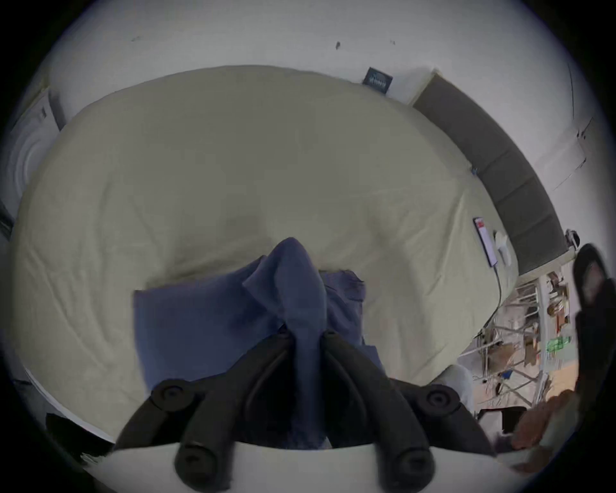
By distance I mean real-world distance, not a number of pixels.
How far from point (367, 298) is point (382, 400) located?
15.7 cm

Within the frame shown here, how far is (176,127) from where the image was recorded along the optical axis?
0.723 ft

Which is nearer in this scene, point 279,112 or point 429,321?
point 429,321

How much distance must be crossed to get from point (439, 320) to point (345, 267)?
17.8cm

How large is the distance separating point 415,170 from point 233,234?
0.370m

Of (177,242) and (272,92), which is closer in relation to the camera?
(177,242)

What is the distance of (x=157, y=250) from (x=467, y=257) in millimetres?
509

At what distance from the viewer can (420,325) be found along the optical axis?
7.87 inches

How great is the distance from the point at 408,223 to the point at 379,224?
61 millimetres

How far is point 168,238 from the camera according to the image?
157 millimetres

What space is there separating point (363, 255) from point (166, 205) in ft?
0.799

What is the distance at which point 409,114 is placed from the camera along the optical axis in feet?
1.672

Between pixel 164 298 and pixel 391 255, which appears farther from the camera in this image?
pixel 391 255

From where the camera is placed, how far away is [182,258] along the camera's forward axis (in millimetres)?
154

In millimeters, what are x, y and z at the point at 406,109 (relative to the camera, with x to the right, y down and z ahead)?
(404, -563, 532)

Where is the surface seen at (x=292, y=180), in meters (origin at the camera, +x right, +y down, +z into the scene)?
(-0.021, -0.085, 0.223)

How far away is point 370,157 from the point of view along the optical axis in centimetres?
29.1

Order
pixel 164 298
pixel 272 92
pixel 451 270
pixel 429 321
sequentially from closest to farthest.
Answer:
pixel 164 298, pixel 429 321, pixel 451 270, pixel 272 92

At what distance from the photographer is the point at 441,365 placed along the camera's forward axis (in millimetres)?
187

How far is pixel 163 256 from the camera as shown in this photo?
149mm

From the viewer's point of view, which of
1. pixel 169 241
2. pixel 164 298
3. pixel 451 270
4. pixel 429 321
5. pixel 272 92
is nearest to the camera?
pixel 164 298

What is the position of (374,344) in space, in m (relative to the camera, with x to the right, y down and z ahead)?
(0.074, 0.109, 0.176)

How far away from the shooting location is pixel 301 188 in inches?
8.74
